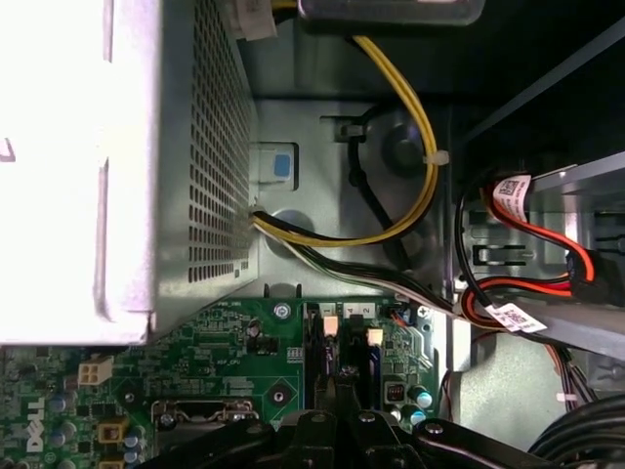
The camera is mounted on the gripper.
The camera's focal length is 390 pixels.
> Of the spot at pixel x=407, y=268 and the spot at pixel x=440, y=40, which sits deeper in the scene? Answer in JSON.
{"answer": "spot at pixel x=407, y=268"}
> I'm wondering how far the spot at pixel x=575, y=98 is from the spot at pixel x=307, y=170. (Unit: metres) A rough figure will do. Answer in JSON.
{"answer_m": 0.13}
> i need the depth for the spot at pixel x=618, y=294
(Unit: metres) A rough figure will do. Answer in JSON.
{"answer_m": 0.13}
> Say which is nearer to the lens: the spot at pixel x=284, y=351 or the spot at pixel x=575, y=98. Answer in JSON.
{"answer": "spot at pixel x=575, y=98"}
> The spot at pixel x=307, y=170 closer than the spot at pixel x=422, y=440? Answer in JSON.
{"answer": false}
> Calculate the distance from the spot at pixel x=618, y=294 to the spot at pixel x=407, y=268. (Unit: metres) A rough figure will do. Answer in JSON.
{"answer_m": 0.10}
